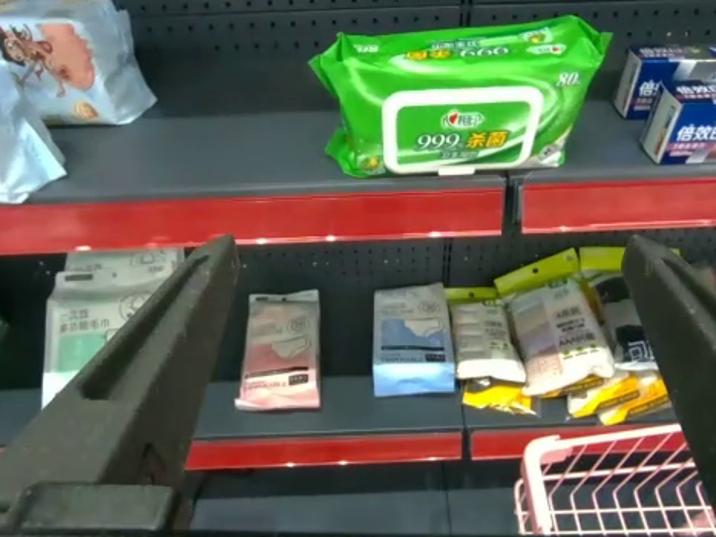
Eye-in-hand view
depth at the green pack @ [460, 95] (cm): 33.5
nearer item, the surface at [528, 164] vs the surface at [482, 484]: surface at [528, 164]
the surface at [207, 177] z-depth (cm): 41.9
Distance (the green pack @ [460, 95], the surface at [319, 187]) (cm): 12.7
